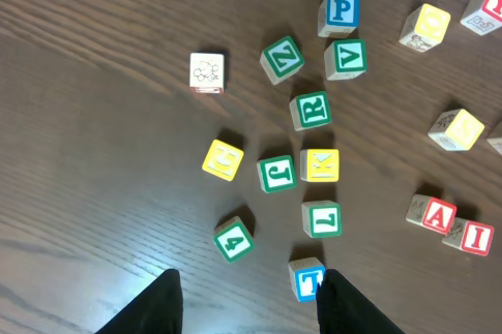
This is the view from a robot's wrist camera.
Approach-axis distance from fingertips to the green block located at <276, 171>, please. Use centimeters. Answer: 20.7 centimeters
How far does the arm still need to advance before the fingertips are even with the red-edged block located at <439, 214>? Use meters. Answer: 0.200 meters
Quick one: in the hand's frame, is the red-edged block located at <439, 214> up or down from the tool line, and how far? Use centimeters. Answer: 10.8 centimeters down
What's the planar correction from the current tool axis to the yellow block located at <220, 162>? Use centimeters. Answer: 2.4 centimeters left; 5.7 centimeters down
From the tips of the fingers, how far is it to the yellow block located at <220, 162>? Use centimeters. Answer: 21.6 centimeters
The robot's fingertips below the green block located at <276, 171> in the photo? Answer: yes
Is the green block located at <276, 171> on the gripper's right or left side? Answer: right
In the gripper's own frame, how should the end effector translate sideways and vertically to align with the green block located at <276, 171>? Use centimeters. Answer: 2.7 centimeters right; 6.5 centimeters down
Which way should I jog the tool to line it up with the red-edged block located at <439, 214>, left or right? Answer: right
